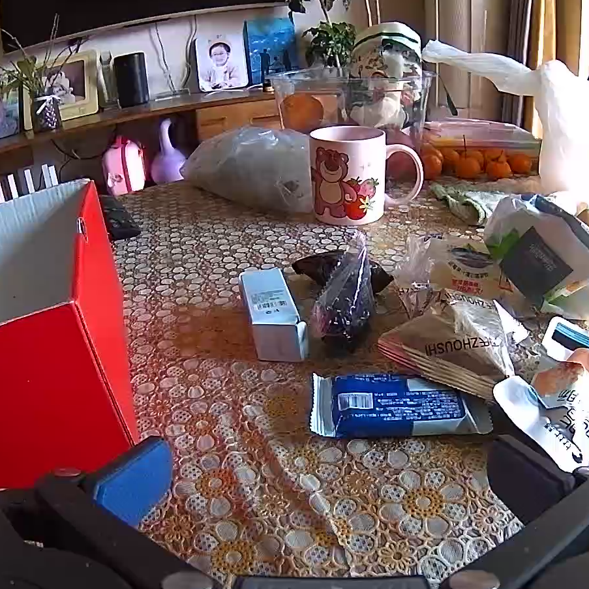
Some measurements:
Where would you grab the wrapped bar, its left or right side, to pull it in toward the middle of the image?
left
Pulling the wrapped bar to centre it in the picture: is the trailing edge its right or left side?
right
